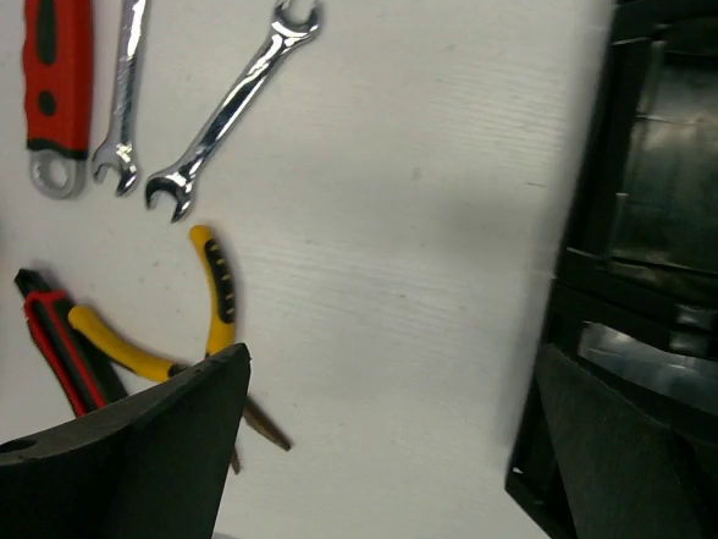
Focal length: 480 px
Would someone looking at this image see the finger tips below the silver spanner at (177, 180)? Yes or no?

yes

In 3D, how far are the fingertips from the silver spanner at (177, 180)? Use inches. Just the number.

7.7

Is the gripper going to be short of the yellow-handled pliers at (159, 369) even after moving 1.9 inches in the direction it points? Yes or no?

yes

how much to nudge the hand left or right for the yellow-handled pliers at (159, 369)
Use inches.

left by 5.7

